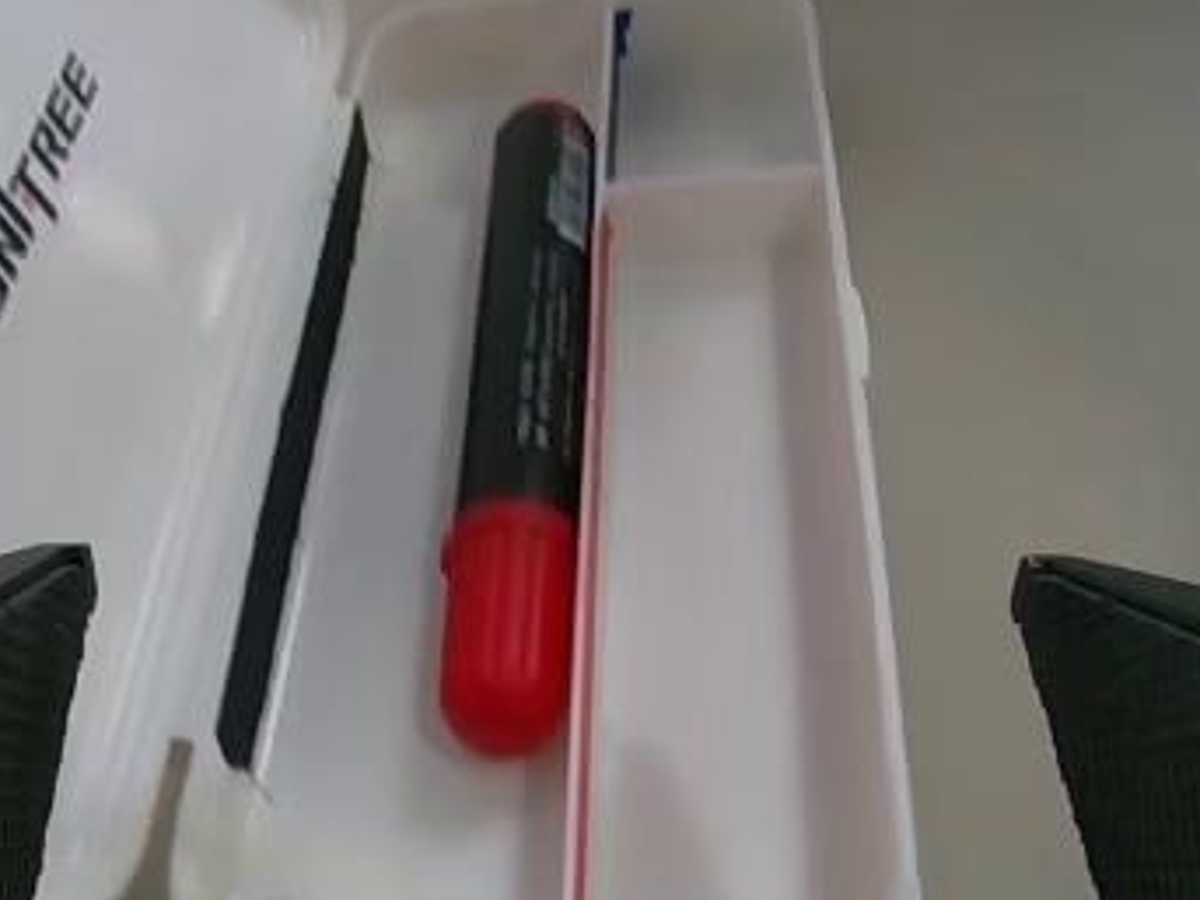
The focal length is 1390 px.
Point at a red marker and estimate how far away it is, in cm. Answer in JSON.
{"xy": [512, 544], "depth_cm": 19.7}
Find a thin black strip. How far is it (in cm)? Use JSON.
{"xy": [323, 309], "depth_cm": 24.1}
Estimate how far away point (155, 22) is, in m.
0.227
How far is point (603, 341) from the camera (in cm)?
23.1
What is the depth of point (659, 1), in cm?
27.4
